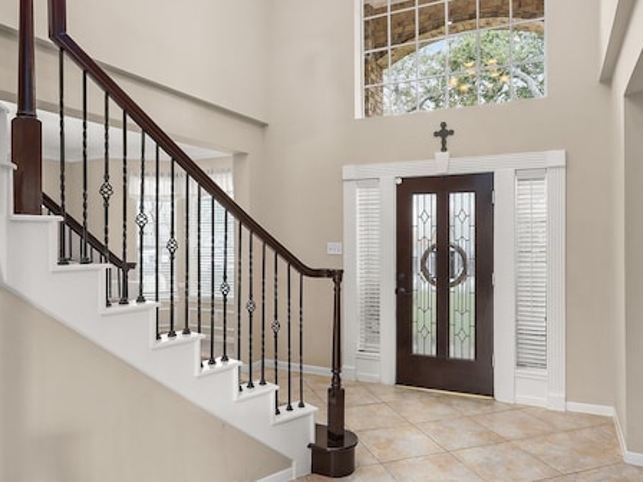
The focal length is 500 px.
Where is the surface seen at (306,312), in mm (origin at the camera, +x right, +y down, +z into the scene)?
(-152, 752, 5323)

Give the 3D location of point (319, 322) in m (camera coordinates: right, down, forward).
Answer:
(-0.01, 0.85, 5.25)

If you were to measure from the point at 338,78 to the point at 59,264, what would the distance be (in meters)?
3.69

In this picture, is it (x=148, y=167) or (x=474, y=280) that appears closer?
(x=474, y=280)

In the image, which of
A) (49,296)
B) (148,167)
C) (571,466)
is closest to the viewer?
(49,296)

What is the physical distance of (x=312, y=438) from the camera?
308cm

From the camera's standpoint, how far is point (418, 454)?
3.31 metres

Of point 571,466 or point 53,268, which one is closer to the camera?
point 53,268

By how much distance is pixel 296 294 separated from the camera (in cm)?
535

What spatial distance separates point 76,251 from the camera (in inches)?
206

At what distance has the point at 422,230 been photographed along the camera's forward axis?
4.67 metres

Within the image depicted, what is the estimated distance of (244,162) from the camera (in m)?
5.30

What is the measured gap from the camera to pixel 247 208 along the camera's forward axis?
5.28 m

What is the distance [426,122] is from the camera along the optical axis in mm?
4640

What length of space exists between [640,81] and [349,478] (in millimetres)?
2916

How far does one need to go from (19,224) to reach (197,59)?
2.96 meters

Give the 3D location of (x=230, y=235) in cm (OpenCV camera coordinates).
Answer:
(-97, -6, 541)

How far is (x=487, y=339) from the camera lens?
4.35m

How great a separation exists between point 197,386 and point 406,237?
276 cm

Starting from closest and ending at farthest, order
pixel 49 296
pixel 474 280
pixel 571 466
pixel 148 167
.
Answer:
pixel 49 296, pixel 571 466, pixel 474 280, pixel 148 167

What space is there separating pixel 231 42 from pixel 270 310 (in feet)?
9.11

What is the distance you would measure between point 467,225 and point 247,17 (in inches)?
121
